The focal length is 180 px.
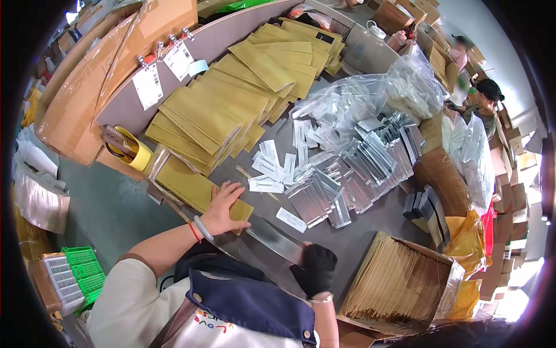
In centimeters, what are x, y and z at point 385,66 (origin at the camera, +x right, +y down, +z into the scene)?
(52.1, -57.3, 66.9)

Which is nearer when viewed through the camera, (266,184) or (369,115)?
(266,184)

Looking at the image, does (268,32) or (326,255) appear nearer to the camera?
(326,255)

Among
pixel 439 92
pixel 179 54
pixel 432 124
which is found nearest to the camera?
pixel 179 54

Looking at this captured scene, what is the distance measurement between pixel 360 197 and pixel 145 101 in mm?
690

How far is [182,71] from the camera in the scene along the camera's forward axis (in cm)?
40.9

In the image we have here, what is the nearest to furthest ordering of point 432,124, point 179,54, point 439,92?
1. point 179,54
2. point 439,92
3. point 432,124

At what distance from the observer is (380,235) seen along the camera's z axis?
48.7 centimetres

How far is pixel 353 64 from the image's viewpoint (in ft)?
2.059

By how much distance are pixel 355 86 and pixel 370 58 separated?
24.0 centimetres

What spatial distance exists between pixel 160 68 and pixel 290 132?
438 mm

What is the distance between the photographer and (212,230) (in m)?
0.353

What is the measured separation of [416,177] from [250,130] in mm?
666

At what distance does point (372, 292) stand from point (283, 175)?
18.10 inches

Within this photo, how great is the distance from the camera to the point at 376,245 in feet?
1.523

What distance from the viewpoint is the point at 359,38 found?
0.499 m

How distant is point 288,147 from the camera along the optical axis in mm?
518

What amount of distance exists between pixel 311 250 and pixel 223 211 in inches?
8.64

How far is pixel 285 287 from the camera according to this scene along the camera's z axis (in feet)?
1.414

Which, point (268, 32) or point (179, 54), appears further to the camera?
point (268, 32)

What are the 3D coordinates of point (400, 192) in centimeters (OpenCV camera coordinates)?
(45.2, 5.6, 57.9)

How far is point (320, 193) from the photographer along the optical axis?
0.483m

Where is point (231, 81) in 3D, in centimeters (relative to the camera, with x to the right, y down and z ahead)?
(-15.9, -29.3, 46.5)
